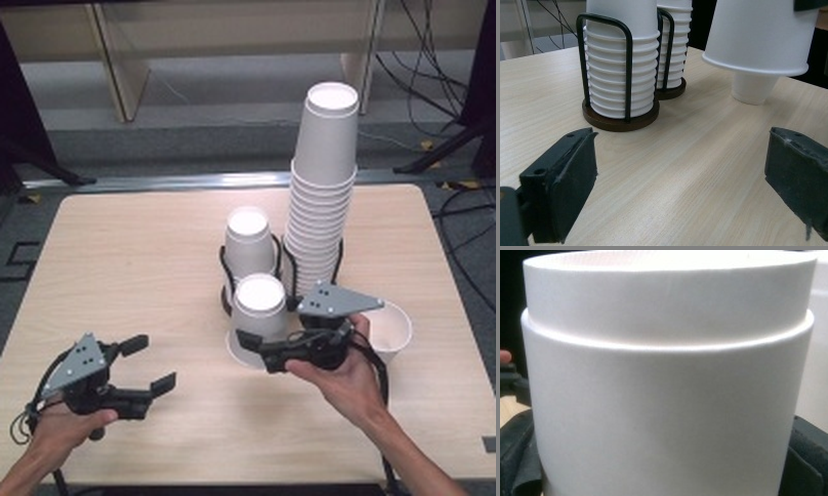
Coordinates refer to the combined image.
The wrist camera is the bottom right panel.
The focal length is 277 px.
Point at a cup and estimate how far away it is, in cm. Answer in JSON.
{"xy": [669, 408], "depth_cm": 4.6}
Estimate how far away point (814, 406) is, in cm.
15.6
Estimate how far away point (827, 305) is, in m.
0.135
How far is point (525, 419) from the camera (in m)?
0.086
